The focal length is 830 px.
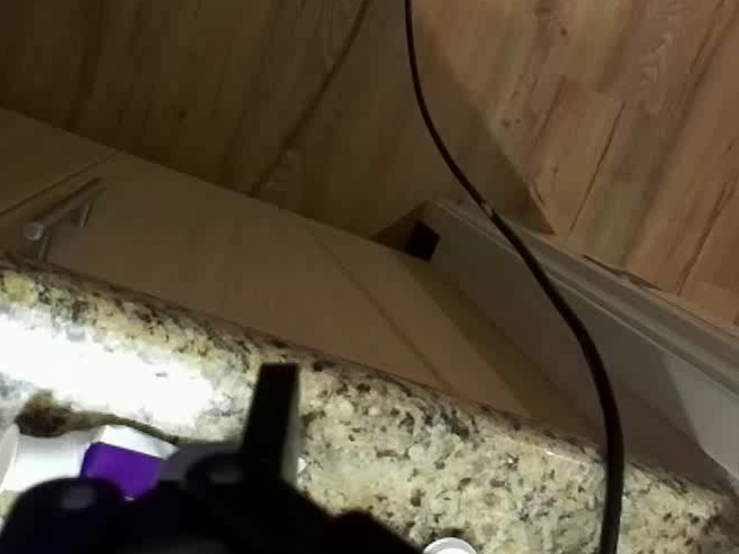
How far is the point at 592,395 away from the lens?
488mm

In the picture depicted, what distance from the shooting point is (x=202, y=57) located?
122.7 centimetres

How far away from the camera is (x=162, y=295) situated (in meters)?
0.415

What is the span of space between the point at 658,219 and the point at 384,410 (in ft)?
3.705

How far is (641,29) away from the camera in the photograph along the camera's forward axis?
1339 mm

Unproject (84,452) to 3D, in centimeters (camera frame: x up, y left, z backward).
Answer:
(-7.6, 12.2, -35.6)

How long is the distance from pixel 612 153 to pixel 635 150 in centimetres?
4.0

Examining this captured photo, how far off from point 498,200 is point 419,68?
0.244 metres

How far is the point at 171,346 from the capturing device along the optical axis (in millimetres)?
372

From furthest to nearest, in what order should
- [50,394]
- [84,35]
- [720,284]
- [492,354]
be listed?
[720,284] → [84,35] → [492,354] → [50,394]

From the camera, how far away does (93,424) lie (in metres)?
0.376

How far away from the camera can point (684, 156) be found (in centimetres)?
139.3

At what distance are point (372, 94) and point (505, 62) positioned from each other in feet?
0.711

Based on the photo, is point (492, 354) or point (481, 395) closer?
point (481, 395)

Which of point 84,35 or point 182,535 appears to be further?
point 84,35

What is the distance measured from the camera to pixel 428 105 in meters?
1.302

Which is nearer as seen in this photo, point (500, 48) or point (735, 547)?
point (735, 547)

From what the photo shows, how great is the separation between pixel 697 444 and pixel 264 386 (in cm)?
39.7

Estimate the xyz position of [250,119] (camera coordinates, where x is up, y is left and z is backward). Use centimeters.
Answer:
(23.6, 17.8, -125.5)

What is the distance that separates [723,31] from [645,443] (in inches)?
43.77

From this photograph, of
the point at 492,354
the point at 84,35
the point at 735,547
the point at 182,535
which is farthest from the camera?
the point at 84,35

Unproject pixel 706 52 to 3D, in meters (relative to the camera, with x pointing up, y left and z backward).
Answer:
(0.366, -0.551, -1.365)

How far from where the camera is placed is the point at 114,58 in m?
1.210
